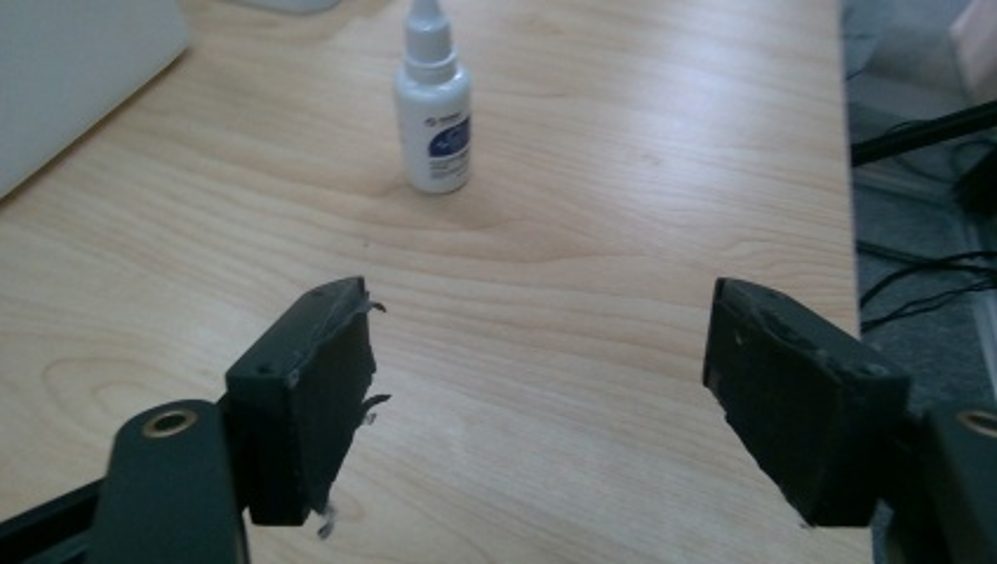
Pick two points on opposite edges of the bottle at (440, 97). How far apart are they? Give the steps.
True size ~ 2.8 cm
Endpoints: (396, 97), (469, 97)
Size in the image = 469 - 396 = 73 px
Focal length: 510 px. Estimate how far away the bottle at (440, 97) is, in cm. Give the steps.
Distance from the camera = focal length * true size / size in the image = 510 * 2.8 / 73 = 19.6 cm
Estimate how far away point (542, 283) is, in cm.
20.4
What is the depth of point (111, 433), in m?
0.162
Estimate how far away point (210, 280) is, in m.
0.199
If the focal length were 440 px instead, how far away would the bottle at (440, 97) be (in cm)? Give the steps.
Distance from the camera = focal length * true size / size in the image = 440 * 2.8 / 73 = 16.9 cm
